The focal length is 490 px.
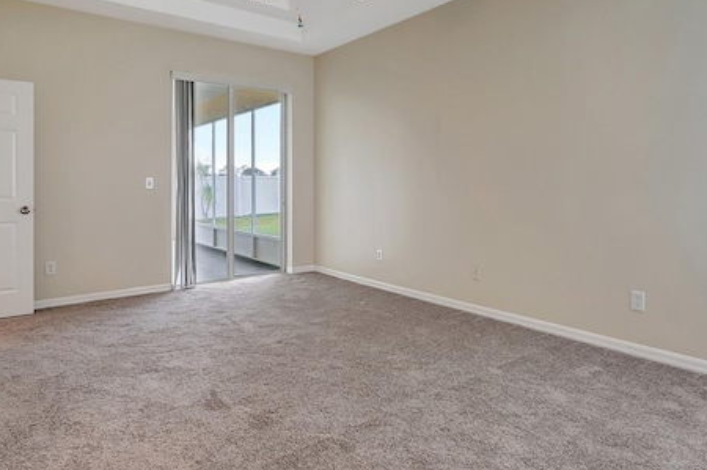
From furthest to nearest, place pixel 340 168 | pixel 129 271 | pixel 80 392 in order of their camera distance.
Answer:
pixel 340 168 > pixel 129 271 > pixel 80 392

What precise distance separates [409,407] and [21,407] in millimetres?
2045

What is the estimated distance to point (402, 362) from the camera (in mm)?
3305

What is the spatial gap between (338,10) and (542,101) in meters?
2.44

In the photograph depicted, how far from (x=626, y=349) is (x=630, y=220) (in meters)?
0.91

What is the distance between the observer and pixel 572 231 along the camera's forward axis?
3739mm

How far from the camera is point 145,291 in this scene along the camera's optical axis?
528 cm

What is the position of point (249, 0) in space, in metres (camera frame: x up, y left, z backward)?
(2.47, 1.10, -4.99)

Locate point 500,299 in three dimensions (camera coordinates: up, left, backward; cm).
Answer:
(-56, -130, -431)

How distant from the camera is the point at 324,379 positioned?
3.01 m

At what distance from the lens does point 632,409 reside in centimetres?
263

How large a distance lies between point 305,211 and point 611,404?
4.54 metres

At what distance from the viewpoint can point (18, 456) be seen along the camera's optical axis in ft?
7.17

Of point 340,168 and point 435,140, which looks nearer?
point 435,140

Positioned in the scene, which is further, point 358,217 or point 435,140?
point 358,217

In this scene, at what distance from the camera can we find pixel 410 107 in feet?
16.7

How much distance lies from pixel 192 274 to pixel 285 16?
3.14 metres

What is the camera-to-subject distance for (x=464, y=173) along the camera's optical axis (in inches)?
179

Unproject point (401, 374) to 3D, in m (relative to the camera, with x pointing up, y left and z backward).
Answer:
(-0.87, -0.30, -3.09)

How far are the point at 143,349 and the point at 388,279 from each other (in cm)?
274

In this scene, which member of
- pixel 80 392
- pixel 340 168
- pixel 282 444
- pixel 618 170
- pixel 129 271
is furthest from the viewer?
pixel 340 168

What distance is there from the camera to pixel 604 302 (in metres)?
3.58

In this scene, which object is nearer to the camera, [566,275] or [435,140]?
[566,275]
